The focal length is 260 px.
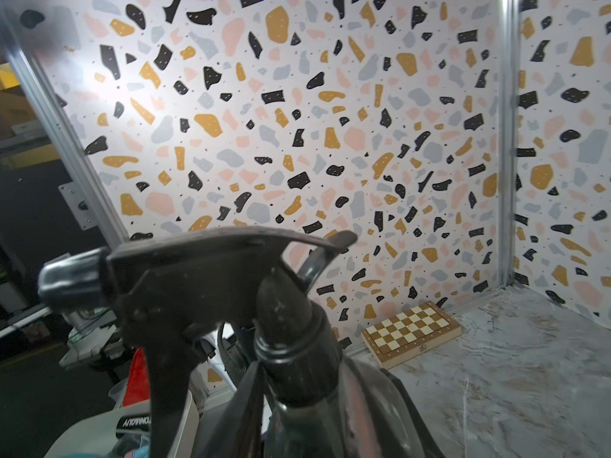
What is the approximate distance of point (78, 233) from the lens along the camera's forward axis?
646mm

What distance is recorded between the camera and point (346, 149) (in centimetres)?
66.5

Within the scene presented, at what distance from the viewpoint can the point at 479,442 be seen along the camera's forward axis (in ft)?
1.629

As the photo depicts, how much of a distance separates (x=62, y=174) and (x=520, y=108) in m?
1.165

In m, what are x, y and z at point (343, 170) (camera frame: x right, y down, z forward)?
(0.101, -0.144, 0.678)

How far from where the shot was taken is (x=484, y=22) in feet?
2.073

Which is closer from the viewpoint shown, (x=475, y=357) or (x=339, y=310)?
(x=475, y=357)

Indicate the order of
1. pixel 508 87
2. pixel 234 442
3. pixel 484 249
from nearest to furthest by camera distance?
pixel 234 442 → pixel 508 87 → pixel 484 249

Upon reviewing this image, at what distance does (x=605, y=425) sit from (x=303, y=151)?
0.768 m

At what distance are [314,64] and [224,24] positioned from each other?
0.207m

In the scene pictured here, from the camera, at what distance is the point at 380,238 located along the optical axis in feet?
2.471

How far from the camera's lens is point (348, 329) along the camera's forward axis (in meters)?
0.812

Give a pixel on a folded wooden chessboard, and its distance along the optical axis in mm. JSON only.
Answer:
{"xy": [412, 331], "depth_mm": 726}

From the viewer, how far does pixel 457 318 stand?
2.507ft

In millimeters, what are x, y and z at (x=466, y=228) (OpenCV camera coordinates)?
(497, -2, 798)

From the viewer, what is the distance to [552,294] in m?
0.746

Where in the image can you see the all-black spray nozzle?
(198,277)

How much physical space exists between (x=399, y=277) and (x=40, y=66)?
3.132 ft

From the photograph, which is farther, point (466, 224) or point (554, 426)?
point (466, 224)
